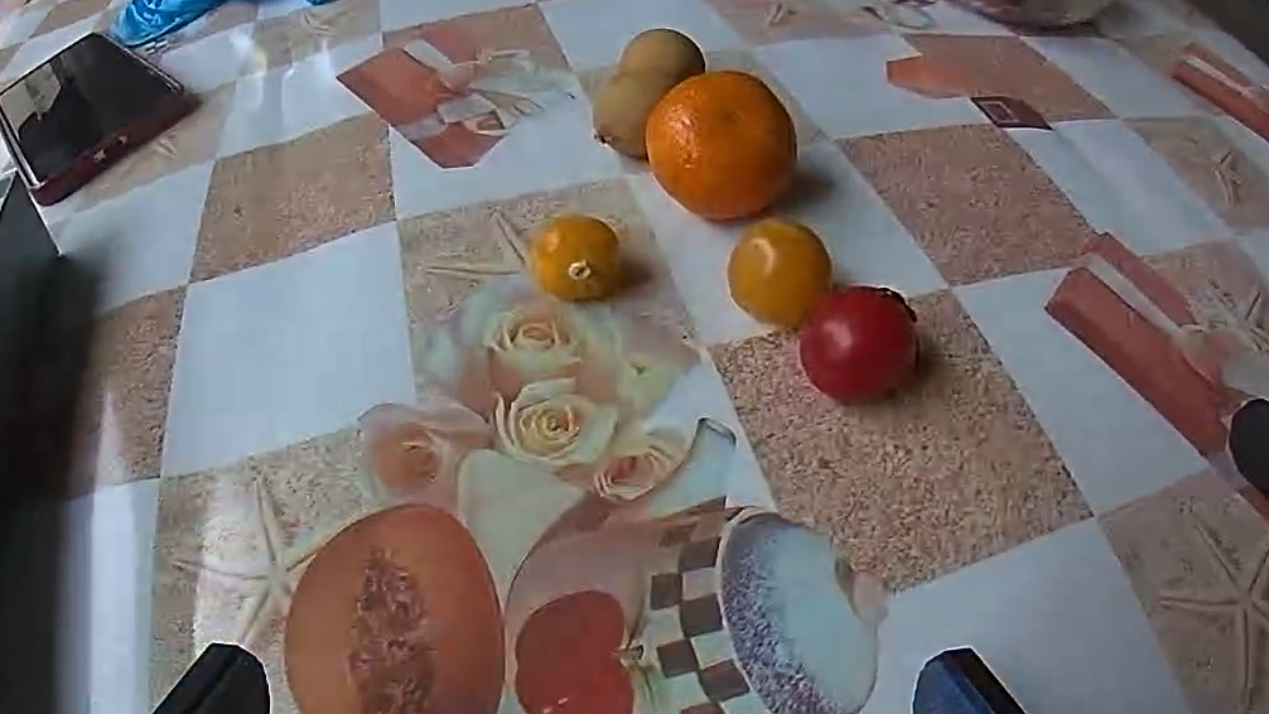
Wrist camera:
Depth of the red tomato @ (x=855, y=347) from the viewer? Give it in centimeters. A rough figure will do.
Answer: 14 centimeters
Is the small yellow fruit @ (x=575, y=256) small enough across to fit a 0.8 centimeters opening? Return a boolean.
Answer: false
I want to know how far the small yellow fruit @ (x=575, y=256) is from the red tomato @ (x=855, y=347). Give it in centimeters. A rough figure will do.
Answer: 6 centimeters
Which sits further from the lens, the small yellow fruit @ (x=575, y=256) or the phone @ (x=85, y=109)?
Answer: the phone
